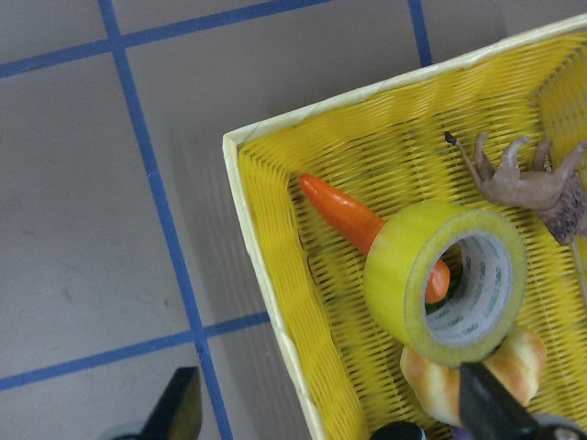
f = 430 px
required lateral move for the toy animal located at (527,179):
right
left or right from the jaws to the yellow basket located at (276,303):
left
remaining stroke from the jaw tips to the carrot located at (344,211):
167 millimetres
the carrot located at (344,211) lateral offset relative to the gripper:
right: 24 millimetres
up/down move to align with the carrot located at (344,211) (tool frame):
up: 46 millimetres
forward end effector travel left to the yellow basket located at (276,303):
129 millimetres
